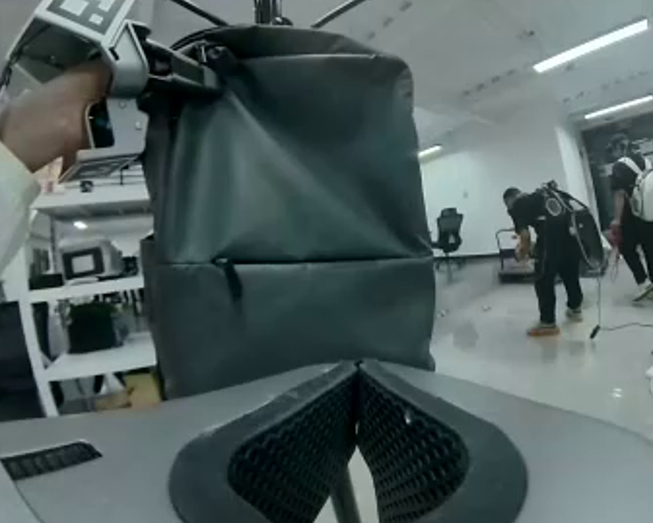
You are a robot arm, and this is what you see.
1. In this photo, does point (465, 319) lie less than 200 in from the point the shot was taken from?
yes
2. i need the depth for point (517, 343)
The camera is 2062 mm from point (517, 343).
